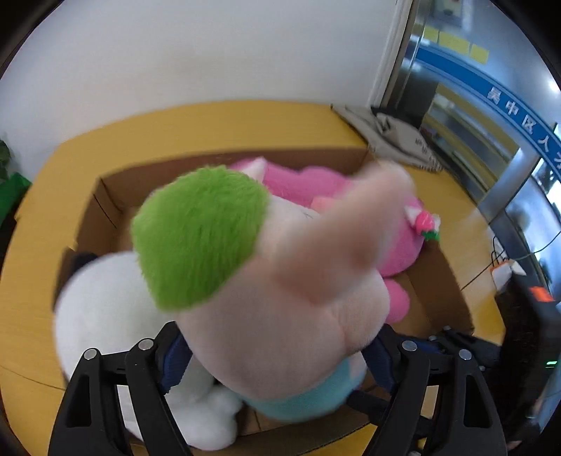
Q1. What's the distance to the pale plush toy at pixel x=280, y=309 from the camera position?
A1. About 6.5 cm.

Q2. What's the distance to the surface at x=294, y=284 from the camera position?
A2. About 6.5 cm.

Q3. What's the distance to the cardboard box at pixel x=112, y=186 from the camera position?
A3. About 24.1 cm.

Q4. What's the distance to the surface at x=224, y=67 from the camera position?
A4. About 52.2 cm.

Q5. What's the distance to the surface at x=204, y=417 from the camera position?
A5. About 11.7 cm.

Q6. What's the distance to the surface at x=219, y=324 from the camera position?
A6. About 6.5 cm.

